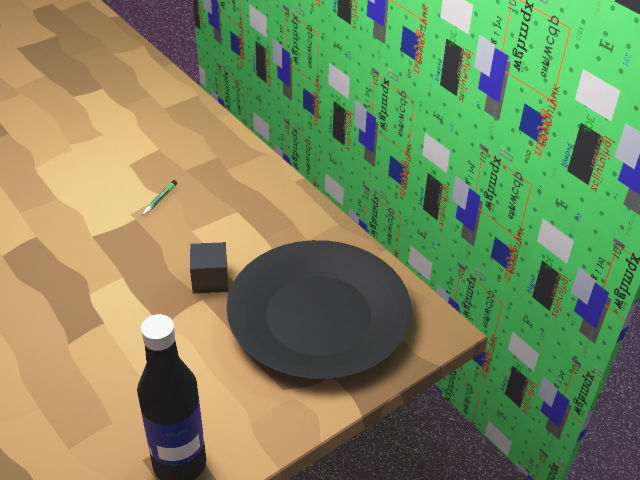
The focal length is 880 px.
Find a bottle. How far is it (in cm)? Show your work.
Location: (170, 405)
Edge pixels: (139, 402), (198, 394)
Size in pixels = √((198 - 139)² + (402 - 394)²) = 60 px
Real size ≈ 5.8 cm
Distance from the camera = focal length · real size / size in pixels = 880 · 5.8 / 60 = 85.1 cm
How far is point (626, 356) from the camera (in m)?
2.066
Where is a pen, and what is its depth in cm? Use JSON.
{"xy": [160, 196], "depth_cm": 129.0}
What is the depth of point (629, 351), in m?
2.077
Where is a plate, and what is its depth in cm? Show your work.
Location: (318, 309)
Edge pixels: (226, 309), (410, 309)
Size in pixels = 410 - 226 = 184 px
Real size ≈ 23.5 cm
Distance from the camera = focal length · real size / size in pixels = 880 · 23.5 / 184 = 112.4 cm
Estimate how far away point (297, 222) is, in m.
1.268
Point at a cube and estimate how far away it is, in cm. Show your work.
Location: (208, 267)
Edge pixels: (207, 243), (210, 292)
Size in pixels = √((210 - 207)² + (292 - 243)²) = 49 px
Real size ≈ 6.5 cm
Distance from the camera = focal length · real size / size in pixels = 880 · 6.5 / 49 = 116.7 cm
